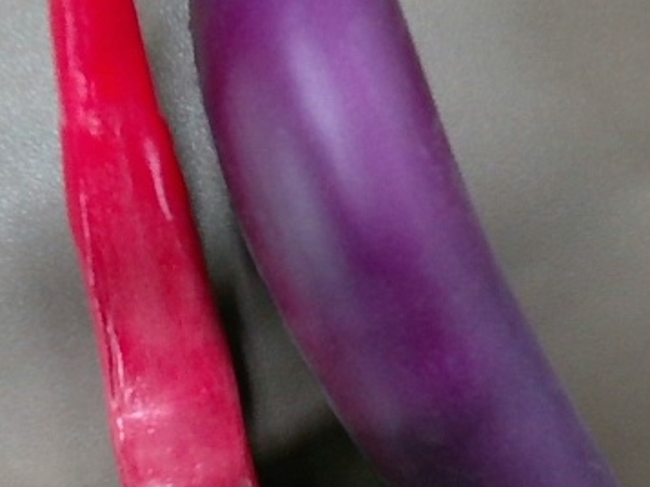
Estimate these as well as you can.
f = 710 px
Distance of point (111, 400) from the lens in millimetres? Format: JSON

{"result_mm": 123}

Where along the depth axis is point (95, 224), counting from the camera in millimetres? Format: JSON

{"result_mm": 116}

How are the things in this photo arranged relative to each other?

A long red chili pepper is to the left of a purple eggplant on a gray surface.

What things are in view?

A red chili pepper, a purple eggplant and a gray surface

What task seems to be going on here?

Possibly picking or sorting vegetables, but no action is visible

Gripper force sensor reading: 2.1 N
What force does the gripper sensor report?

2.1 N

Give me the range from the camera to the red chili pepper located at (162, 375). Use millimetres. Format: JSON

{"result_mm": 123}

